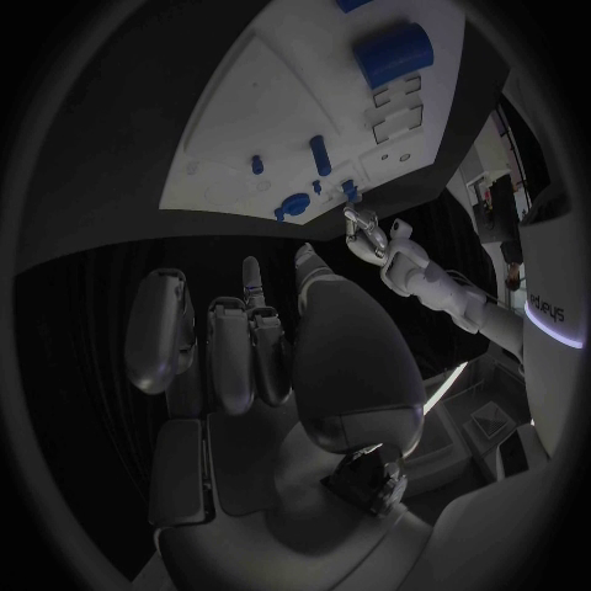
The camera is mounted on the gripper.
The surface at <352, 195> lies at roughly 30.0 cm from the camera.
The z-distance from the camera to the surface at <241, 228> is 39.1 cm.
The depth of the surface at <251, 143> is 14.2 cm.
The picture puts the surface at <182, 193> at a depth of 18.8 cm.
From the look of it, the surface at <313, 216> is 46.1 cm from the camera.
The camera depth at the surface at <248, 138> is 13.4 cm.
